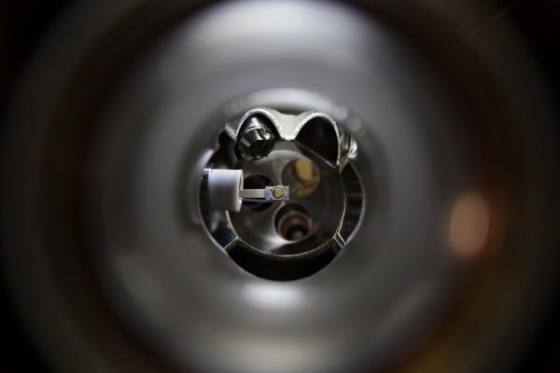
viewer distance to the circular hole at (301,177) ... 19.0 centimetres.
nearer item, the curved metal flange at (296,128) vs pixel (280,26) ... Pixel (280,26).
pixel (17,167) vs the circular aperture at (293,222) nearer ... Pixel (17,167).
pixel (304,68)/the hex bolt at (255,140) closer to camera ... Pixel (304,68).
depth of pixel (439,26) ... 13.3 centimetres.
